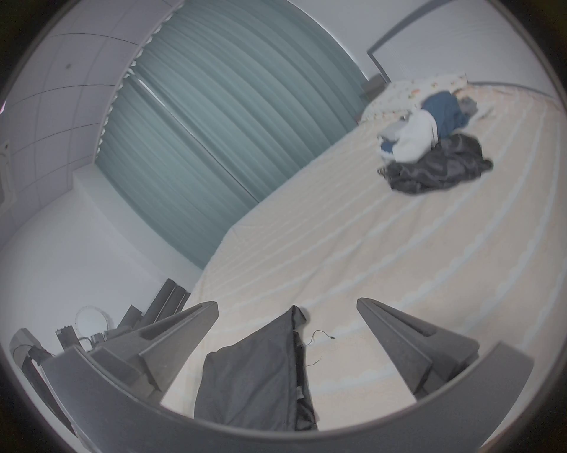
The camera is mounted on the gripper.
**Question:** distance camera the point at [293, 89]
1: 111.0 cm
2: 59.0 cm
**Answer:** 1

**Question:** If you measured straight from the point at [260, 260] to the point at [382, 240] with a ruler, what would you get?
1: 26.6 cm
2: 64.6 cm
3: 17.1 cm
4: 41.5 cm
**Answer:** 4

**Question:** How far does the camera sit from the point at [213, 168]?
1: 152.3 cm
2: 75.9 cm
**Answer:** 1

**Question:** Guess how far the point at [289, 92] is from the lens.
1: 63.6 cm
2: 112.9 cm
**Answer:** 2

**Question:** What distance separates the point at [382, 240] from the camera?
1: 25.9 cm
2: 12.6 cm
**Answer:** 1

**Question:** Tell me the distance from the viewpoint to the point at [423, 244].
1: 19.2 cm
2: 6.8 cm
3: 9.6 cm
4: 13.6 cm
**Answer:** 1

**Question:** The point at [260, 260] or the point at [358, 120]: which one is farther away from the camera?
1: the point at [260, 260]
2: the point at [358, 120]
**Answer:** 2

**Question:** Can you measure the point at [293, 89] to the point at [289, 92]?
1: 2.8 cm
2: 5.2 cm
**Answer:** 2

